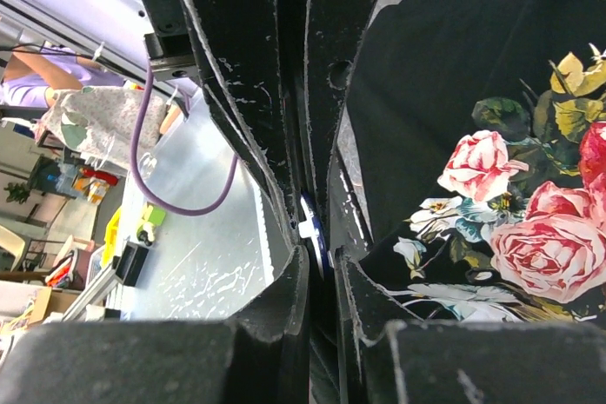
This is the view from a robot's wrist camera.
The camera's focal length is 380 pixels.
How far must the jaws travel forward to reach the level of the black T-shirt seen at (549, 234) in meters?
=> 0.045
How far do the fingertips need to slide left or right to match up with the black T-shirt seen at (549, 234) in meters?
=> right: 0.130
